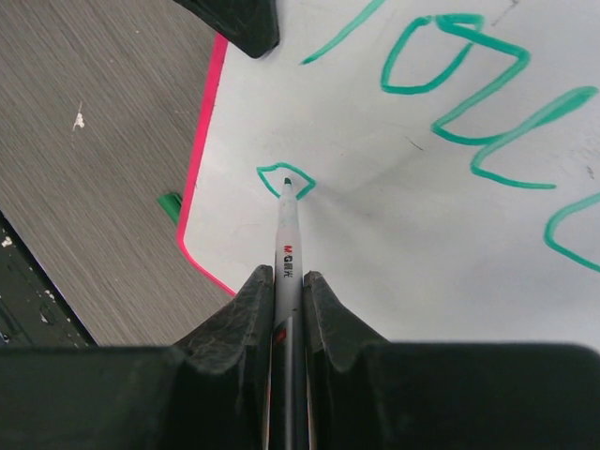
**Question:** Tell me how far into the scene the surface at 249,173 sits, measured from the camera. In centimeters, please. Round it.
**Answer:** 20 centimeters.

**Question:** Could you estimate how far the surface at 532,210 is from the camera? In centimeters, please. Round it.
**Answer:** 14 centimeters.

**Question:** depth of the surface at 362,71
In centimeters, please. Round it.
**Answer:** 14 centimeters.

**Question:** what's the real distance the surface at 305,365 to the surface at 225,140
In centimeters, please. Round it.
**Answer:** 12 centimeters.

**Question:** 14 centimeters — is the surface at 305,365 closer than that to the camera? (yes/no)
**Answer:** Yes.

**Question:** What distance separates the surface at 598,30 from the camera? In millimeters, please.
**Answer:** 101 millimeters.

